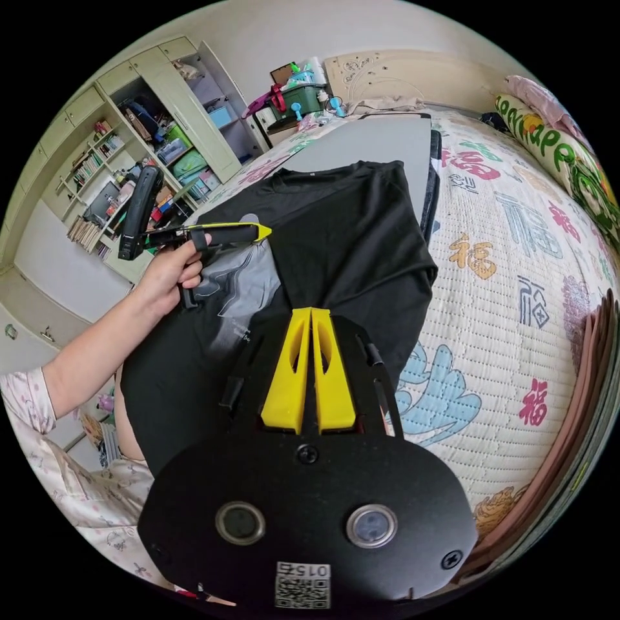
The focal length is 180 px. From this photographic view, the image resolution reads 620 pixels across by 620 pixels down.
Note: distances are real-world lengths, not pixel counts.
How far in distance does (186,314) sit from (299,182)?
437 millimetres

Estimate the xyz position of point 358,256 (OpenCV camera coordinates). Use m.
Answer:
(0.067, -0.076, 0.230)

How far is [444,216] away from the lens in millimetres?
241

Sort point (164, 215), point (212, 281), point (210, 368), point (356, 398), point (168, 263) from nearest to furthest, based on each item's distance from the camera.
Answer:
point (356, 398) < point (168, 263) < point (210, 368) < point (212, 281) < point (164, 215)

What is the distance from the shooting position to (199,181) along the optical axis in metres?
2.098

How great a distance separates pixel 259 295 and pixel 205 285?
0.163 metres

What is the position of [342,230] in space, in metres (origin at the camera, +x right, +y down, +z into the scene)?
(0.056, -0.135, 0.275)

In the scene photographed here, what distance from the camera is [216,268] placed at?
347mm

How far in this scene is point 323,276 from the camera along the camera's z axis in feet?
0.824

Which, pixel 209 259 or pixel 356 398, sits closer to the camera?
pixel 356 398

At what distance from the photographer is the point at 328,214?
30.6 centimetres

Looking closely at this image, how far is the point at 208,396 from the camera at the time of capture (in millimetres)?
239

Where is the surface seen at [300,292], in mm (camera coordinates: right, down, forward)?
(-10, -31, 252)

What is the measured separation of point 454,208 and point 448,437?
0.368 m

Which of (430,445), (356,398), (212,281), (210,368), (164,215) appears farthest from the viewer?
(164,215)

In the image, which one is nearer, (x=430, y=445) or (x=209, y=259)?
(x=430, y=445)

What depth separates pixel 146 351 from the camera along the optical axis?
363 mm

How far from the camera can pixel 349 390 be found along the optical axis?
69 millimetres

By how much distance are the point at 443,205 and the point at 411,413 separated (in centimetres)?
35.5

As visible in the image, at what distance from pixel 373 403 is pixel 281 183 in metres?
0.578

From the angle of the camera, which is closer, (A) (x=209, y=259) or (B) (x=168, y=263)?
(B) (x=168, y=263)

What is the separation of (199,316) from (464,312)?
434 mm

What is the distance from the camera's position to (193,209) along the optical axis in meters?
2.122
